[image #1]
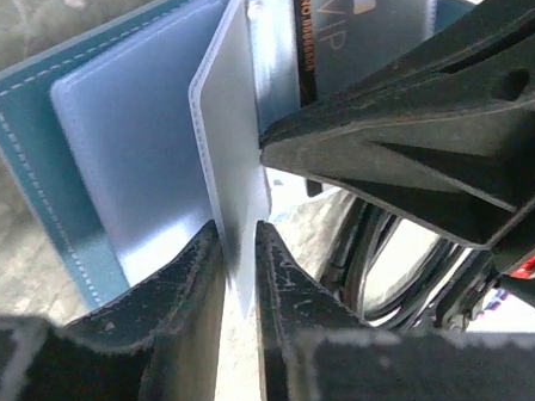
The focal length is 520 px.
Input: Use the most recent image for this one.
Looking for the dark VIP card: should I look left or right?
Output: right
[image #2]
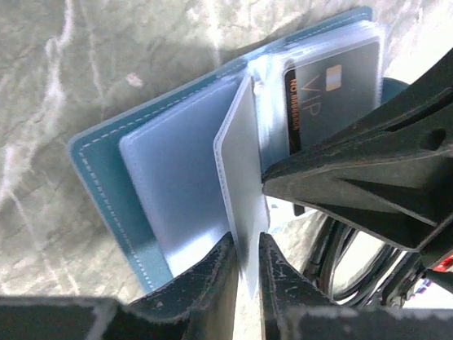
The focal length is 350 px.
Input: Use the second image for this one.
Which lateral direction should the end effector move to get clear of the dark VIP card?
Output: left
